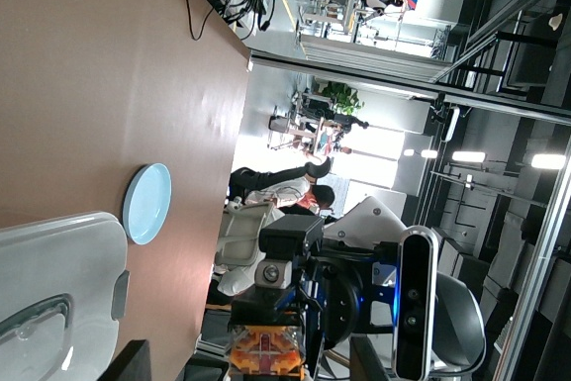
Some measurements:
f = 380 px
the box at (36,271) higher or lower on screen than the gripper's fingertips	higher
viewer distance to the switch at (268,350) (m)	0.281
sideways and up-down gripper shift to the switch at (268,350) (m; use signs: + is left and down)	[-0.005, 0.055]
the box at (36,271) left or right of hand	left
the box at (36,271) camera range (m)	0.355
